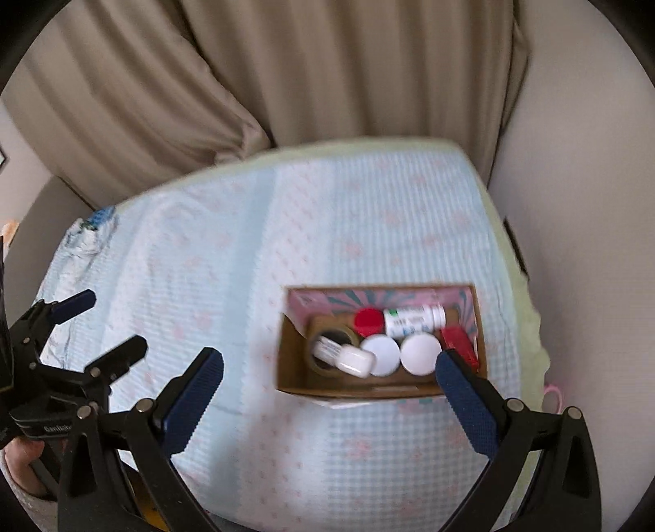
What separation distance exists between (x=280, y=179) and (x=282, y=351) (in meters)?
0.502

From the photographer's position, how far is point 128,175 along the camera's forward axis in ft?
2.657

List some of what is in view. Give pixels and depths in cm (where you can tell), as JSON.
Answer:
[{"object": "small white case", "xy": [357, 360], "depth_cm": 37.0}, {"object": "open cardboard box", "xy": [288, 368], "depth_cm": 37.5}, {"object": "pale wall", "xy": [593, 204]}, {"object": "tape roll", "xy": [349, 332], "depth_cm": 40.7}, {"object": "cloth-covered table", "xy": [229, 262], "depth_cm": 57.4}, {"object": "red cap", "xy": [367, 321], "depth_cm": 40.8}]

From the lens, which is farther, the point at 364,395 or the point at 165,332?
the point at 165,332

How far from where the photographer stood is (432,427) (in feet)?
1.083

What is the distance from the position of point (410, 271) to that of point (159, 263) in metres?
0.681

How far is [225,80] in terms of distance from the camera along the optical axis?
0.533 meters

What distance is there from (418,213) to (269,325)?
40.4 cm

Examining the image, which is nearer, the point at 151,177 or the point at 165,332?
the point at 165,332

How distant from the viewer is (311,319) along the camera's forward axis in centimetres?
46.4

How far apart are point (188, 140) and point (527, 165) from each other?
1132mm

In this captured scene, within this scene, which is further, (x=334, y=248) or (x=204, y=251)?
(x=204, y=251)

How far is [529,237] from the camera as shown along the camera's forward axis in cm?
55.8

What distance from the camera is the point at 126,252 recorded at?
0.688 meters

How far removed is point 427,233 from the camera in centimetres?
50.4

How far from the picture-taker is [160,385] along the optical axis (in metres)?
0.458

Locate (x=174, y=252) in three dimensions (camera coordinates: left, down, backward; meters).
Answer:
(0.443, -0.077, -0.629)

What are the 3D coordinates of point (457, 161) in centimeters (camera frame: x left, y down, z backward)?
(-36.8, -33.1, -58.7)
